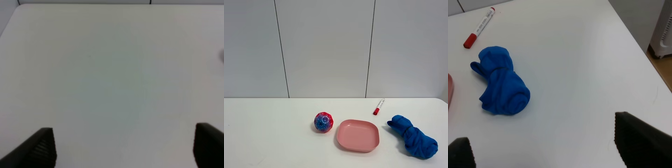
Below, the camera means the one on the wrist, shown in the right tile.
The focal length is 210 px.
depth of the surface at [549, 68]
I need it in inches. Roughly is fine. 17 in
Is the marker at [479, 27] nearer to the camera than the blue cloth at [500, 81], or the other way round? the blue cloth
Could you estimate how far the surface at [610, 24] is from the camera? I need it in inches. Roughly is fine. 20 in
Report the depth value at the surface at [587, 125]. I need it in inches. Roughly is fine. 13 in
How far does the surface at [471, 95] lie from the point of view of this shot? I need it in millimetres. 404 mm
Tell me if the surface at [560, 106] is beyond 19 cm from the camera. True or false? true
